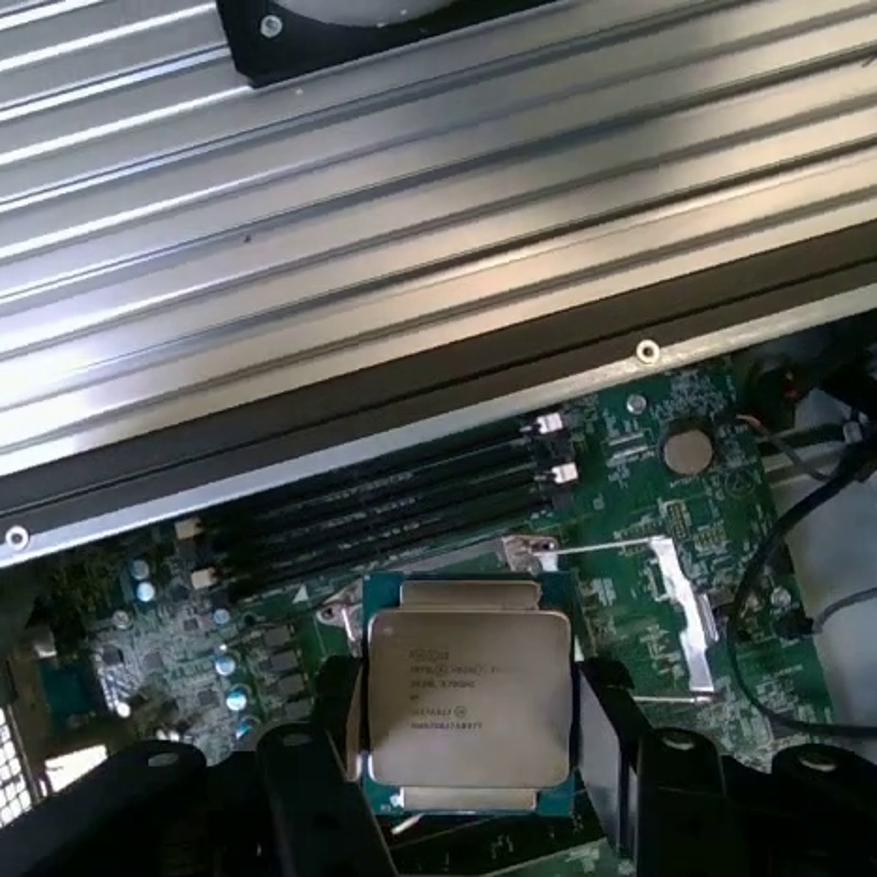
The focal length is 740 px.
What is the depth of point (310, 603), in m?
0.31
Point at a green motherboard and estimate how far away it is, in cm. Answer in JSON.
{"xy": [179, 637], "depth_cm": 30.6}
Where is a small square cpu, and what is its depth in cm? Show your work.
Pixel: (466, 656)
Opposite edges: (468, 577), (468, 810)
Apparent size = 810 − 577 = 233 px
True size ≈ 4.3 cm
Depth = focal length × true size / apparent size = 740 × 4.3 / 233 = 13.7 cm
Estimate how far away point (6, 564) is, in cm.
15.5
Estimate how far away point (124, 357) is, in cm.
32.8
